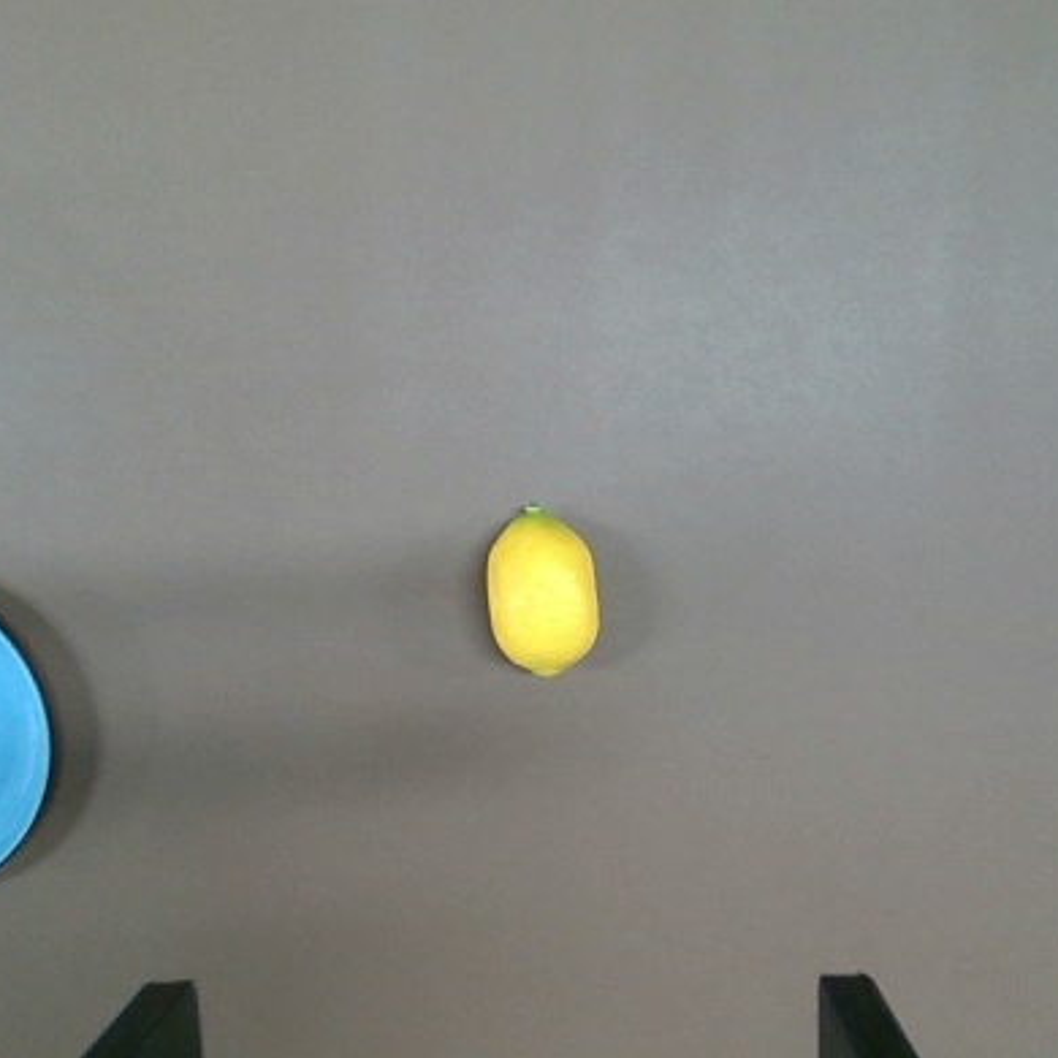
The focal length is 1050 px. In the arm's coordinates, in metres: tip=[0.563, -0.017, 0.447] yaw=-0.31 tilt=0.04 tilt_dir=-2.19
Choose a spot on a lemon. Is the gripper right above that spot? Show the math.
Lemon: at (541, 584)
Spot straight below the gripper: (561, 612)
Offset right in the picture ≈ -0.011 m
Offset up in the picture ≈ 0.014 m
Picture right, in the arm's axes = (cos(yaw), sin(yaw)) = (cos(-0.31), sin(-0.31)) = (0.952, -0.305)
Picture up, in the arm's axes = (-sin(yaw), cos(yaw)) = (0.305, 0.952)
Move = offset right * picture right + offset up * picture up = -0.011 * (0.952, -0.305) + 0.014 * (0.305, 0.952) = (-0.006, 0.017) m
Goal = tip + move = (0.563, -0.017) + (-0.006, 0.017) = (0.557, 0.000) m
Length of the move = sqrt((-0.006)^2 + 0.017^2) = 0.018 m
Lined up (within 0.02 m)? 0.018 < 0.02, so yes
